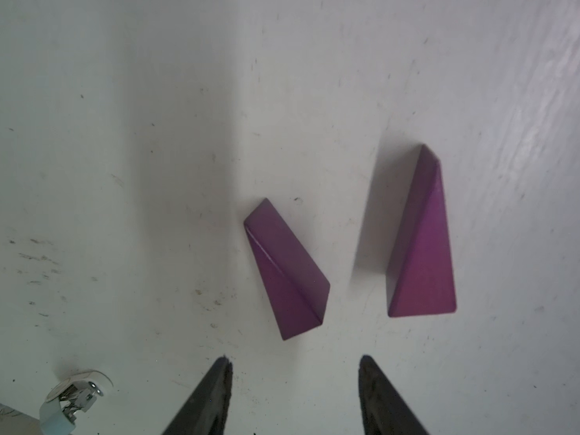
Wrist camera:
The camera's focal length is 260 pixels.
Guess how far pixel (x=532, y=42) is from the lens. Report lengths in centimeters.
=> about 8.7 centimeters
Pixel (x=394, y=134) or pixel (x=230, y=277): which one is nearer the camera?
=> pixel (x=394, y=134)
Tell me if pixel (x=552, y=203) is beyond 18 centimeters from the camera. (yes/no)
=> no
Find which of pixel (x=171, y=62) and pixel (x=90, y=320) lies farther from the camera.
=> pixel (x=90, y=320)
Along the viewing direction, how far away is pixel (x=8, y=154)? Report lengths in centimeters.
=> about 17.9 centimeters
